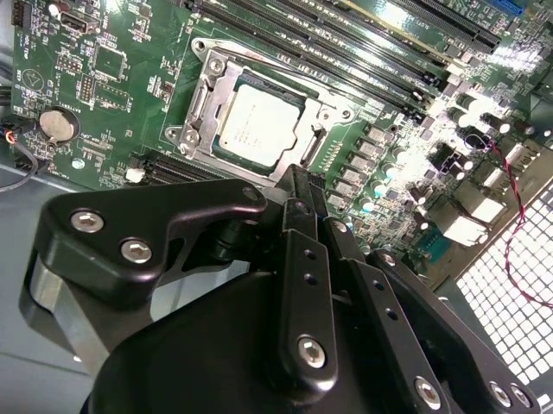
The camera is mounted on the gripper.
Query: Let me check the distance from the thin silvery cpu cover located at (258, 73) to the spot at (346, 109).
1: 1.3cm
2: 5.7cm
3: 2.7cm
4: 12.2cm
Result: 2
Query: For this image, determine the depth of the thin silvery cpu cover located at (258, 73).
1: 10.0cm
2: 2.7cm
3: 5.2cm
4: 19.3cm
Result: 4
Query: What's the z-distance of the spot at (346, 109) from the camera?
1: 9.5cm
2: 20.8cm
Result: 2
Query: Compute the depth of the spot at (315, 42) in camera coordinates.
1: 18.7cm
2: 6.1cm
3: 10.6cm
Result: 1
